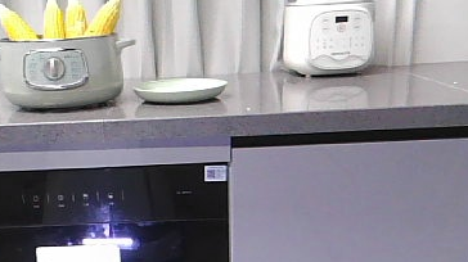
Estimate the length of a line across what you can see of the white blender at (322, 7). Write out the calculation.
Actual span: about 20.0 cm
Opposite edges: (286, 7), (373, 7)
Span in the image = 373 - 286 = 87 px
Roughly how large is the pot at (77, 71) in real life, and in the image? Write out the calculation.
Actual span: about 23.7 cm
Opposite edges: (0, 76), (121, 69)
Span in the image = sqrt((121 - 0)^2 + (76 - 69)^2) = 121 px
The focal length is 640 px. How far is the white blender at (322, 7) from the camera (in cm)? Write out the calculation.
Depth = focal length * actual span / span in the image = 640 * 20.0 / 87 = 147.1 cm
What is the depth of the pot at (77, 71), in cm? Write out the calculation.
Depth = focal length * actual span / span in the image = 640 * 23.7 / 121 = 125.4 cm
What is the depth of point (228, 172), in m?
1.178
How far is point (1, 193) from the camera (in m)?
1.200
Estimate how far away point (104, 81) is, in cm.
124.5
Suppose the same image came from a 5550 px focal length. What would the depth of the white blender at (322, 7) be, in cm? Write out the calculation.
Depth = focal length * actual span / span in the image = 5550 * 20.0 / 87 = 1275.9 cm
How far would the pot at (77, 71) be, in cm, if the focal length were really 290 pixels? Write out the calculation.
Depth = focal length * actual span / span in the image = 290 * 23.7 / 121 = 56.8 cm
